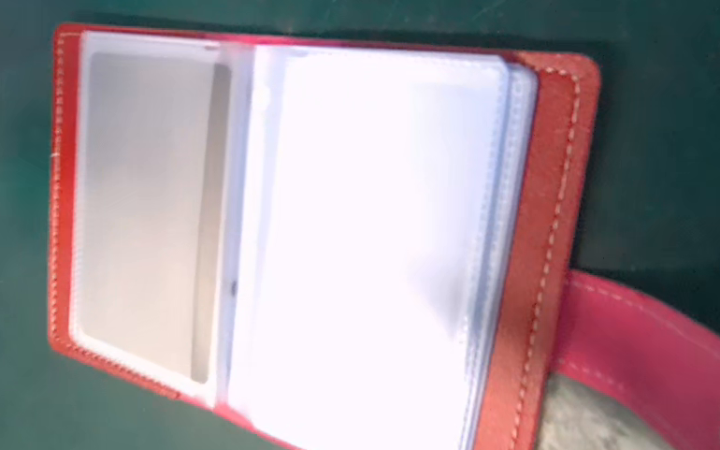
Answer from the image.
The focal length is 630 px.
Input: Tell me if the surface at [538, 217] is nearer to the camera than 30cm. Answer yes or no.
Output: Yes
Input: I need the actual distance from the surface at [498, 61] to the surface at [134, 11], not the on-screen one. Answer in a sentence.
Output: That's roughly 11.3cm.
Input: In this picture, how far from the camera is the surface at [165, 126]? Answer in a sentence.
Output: It's roughly 17.6cm from the lens.
